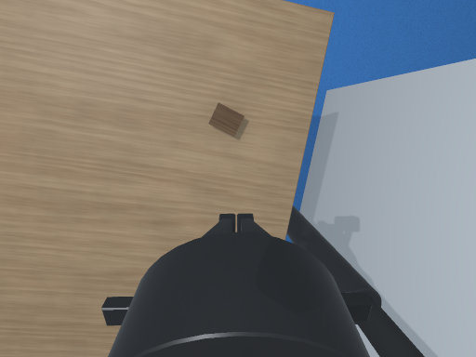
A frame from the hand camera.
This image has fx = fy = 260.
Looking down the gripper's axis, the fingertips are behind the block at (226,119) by 30 cm.
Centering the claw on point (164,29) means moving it 11 cm left and 14 cm up.
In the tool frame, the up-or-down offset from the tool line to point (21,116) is 1 cm up.
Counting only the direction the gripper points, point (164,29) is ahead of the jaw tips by 34 cm.
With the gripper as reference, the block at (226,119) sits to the left.
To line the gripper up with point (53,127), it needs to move 29 cm left.
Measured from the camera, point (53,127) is 42 cm away.
